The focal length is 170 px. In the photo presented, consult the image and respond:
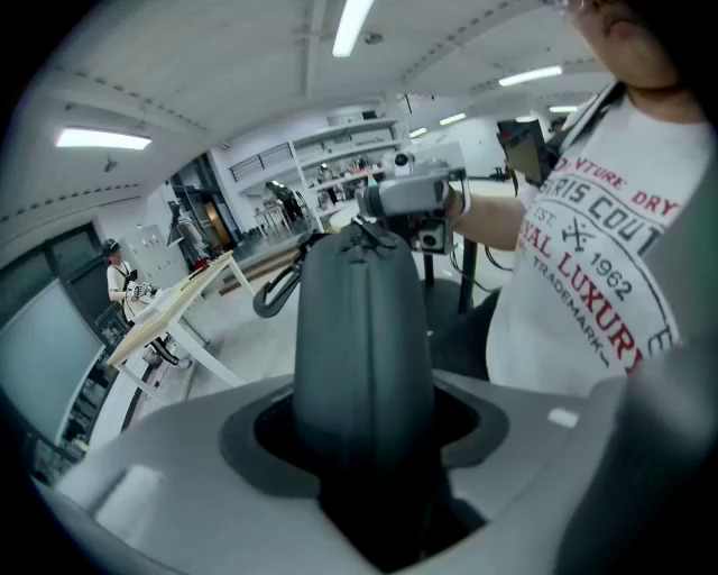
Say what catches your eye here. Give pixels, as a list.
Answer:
- glasses case (361, 337)

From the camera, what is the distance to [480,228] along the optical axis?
0.841 ft

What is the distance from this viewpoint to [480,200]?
0.237 metres

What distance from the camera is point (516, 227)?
225 mm

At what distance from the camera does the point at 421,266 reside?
152.3cm
